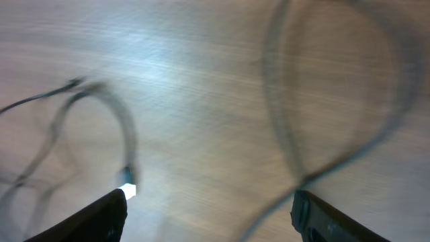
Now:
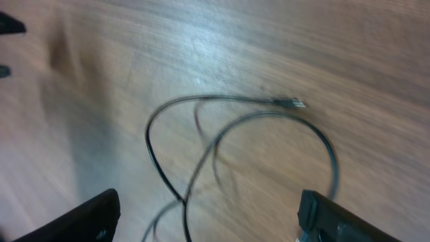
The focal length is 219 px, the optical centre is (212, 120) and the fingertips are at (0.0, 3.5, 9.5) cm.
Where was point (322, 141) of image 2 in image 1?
[109, 106]
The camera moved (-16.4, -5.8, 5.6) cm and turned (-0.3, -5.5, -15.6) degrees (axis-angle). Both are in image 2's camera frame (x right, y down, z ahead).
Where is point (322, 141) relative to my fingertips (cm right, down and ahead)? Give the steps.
Same point in image 1: (109, 106)
Lens distortion: small
Without the rotation = (109, 106) rotated by (0.3, 5.5, 15.6) degrees = (141, 82)
Shift in x = 141 − 322 = -181 px
Pixels from centre = 141 − 212 = -71 px
Depth = (focal length × move right − pixels from centre × move ahead) ÷ shift = (219 × (-16.4) − (-71) × 5.6) ÷ (-181) = (-3591.6 − (-397.6)) ÷ (-181) = -3194 ÷ (-181) = 17.6 cm
Right of the camera = (x − centre x) × depth ÷ focal length = (322 − 212) × 17.6 ÷ 219 = 8.8 cm
Down from the camera = (y − centre y) × depth ÷ focal length = (141 − 120) × 17.6 ÷ 219 = 1.7 cm
Offset = (right, down, depth) − fingertips = (8.8, 1.7, 17.6) − (0.0, 3.5, 9.5) = (8.8, -1.8, 8.1) cm
Between the fingers? no
